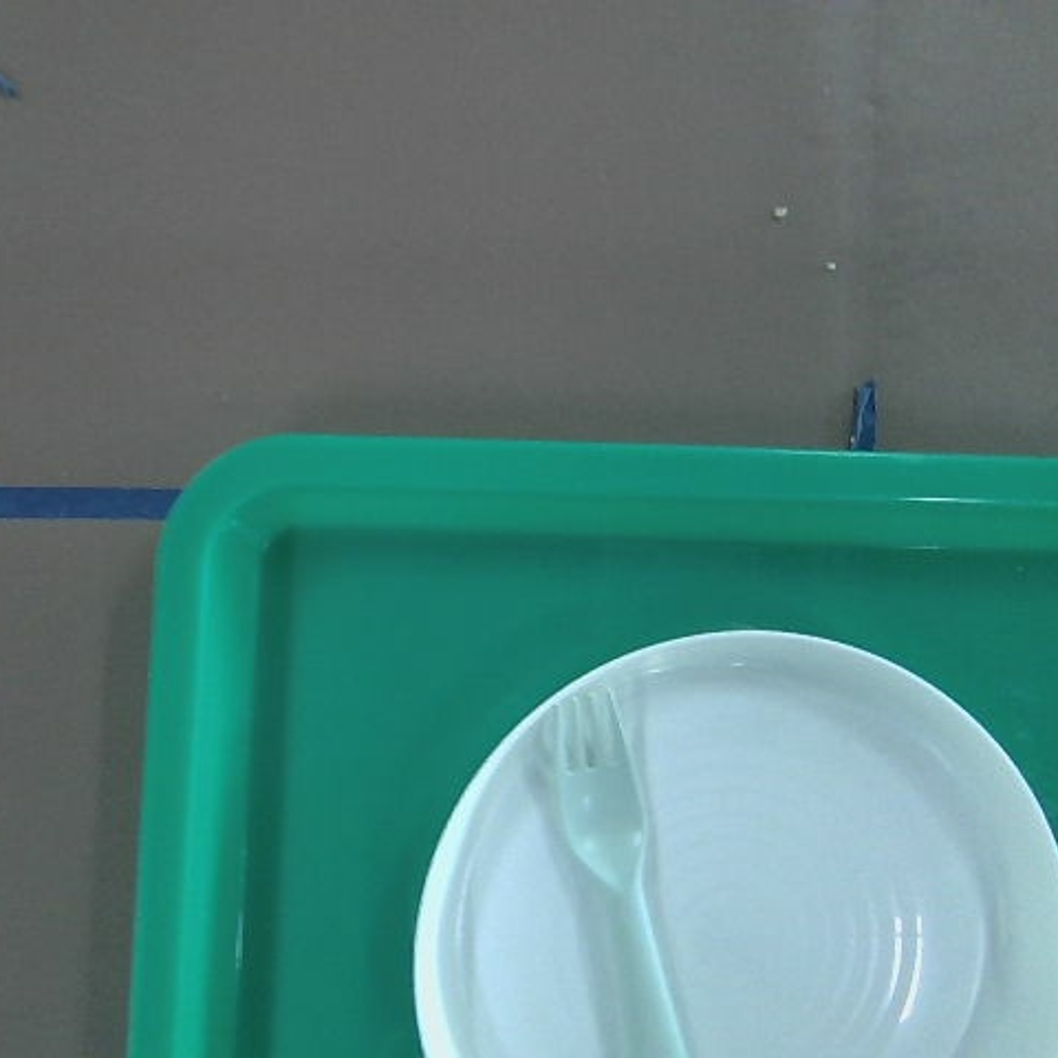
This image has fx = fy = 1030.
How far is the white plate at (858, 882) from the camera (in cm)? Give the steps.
Real size ≈ 15.9 cm
Edge pixels: (439, 845), (1054, 845)
Apparent size = 1054 - 439 = 615 px
Depth = focal length · real size / apparent size = 1030 · 15.9 / 615 = 26.6 cm
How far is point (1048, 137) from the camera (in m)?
0.29
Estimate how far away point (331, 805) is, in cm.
27.7
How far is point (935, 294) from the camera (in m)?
0.29
